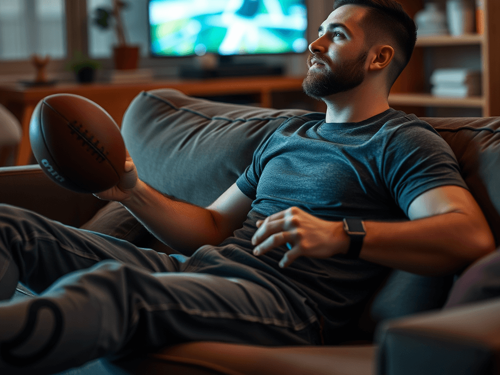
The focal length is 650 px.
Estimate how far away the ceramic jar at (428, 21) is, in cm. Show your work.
Endpoints: (413, 19), (445, 19)
Physical size: about 18.1 cm
Size in the image = 445 - 413 = 32 px
Depth = focal length * physical size / size in the image = 650 * 18.1 / 32 = 367.7 cm
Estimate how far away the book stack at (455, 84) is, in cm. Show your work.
Endpoints: (430, 81), (480, 81)
Physical size: about 27.5 cm
Size in the image = 480 - 430 = 50 px
Depth = focal length * physical size / size in the image = 650 * 27.5 / 50 = 357.5 cm
